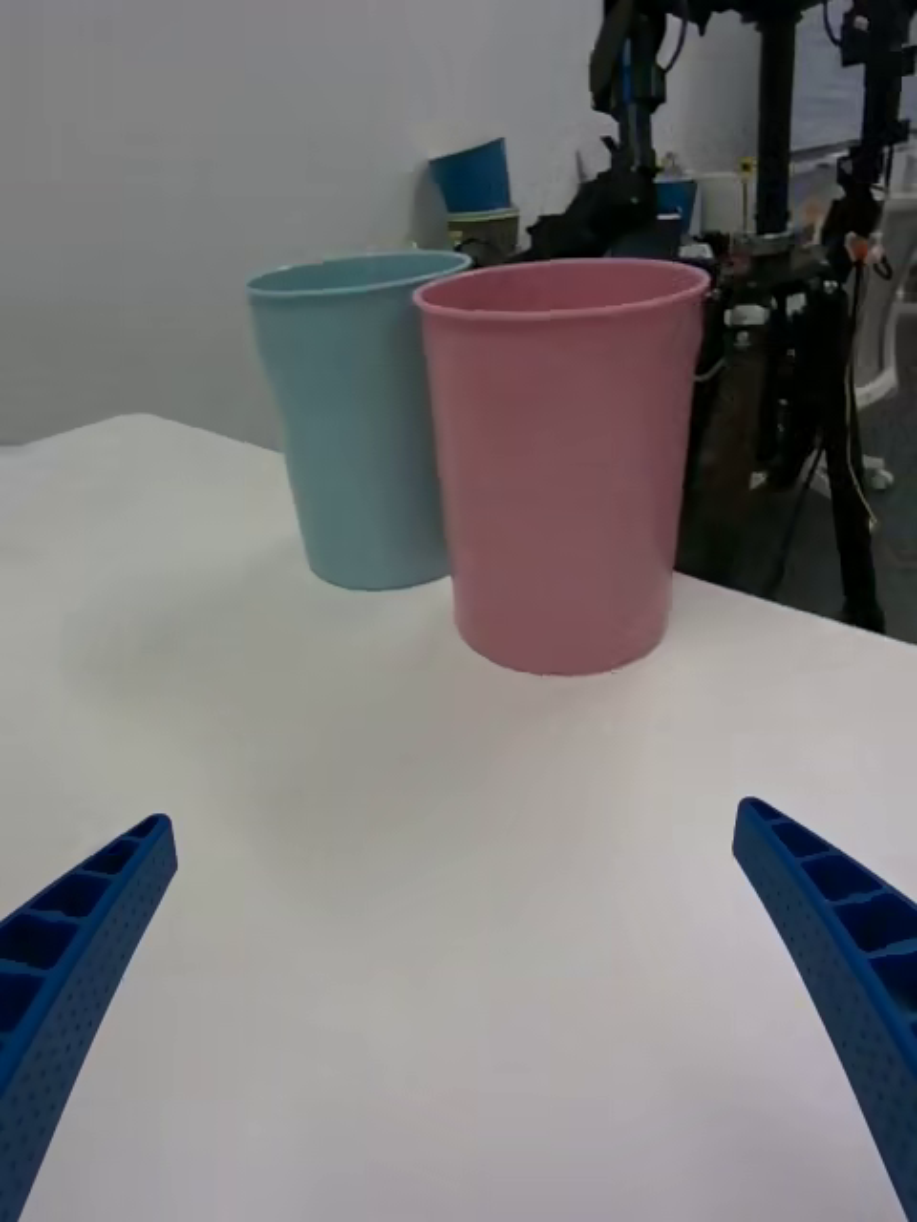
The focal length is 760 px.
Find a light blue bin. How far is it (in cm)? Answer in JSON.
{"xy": [363, 440], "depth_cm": 51.9}
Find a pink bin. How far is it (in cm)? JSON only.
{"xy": [560, 478], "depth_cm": 40.3}
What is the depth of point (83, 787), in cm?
42.8
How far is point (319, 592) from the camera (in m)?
0.593
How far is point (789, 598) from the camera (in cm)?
200.0
